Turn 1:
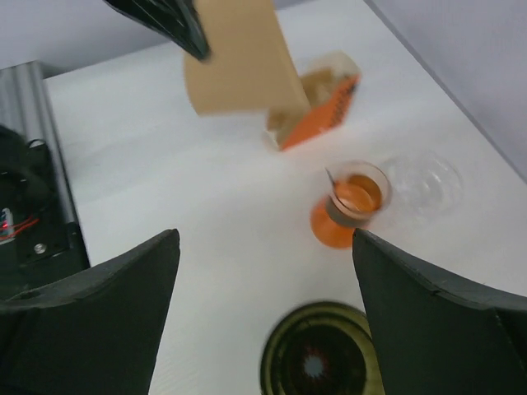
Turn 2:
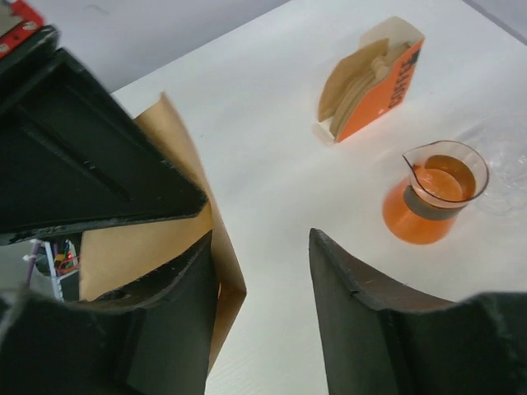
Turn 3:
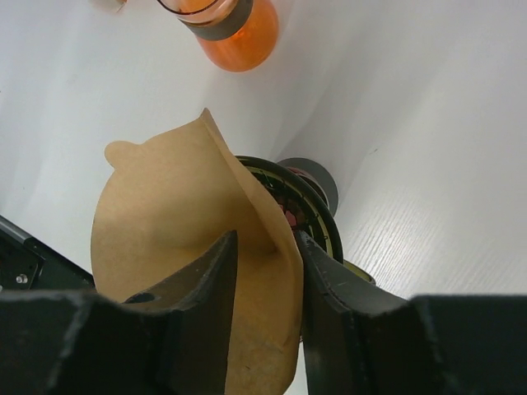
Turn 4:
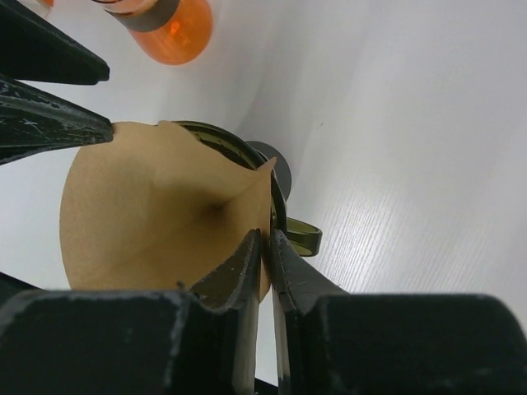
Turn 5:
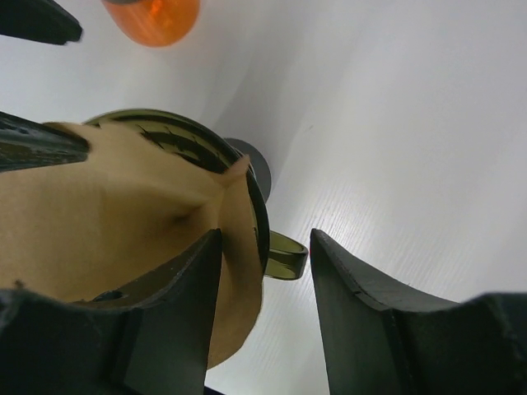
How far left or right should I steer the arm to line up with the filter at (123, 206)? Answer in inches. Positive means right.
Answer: -2.5
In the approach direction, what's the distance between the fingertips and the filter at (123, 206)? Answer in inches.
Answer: 0.3
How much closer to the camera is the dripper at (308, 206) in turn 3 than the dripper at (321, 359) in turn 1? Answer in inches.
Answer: 6.2
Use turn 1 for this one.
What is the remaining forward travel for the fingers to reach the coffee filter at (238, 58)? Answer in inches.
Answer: 6.4
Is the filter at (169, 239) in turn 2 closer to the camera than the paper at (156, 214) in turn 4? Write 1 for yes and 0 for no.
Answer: 1
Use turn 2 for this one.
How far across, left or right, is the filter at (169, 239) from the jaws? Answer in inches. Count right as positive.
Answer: -1.7
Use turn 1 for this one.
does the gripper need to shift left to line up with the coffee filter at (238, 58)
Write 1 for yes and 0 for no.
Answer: 1
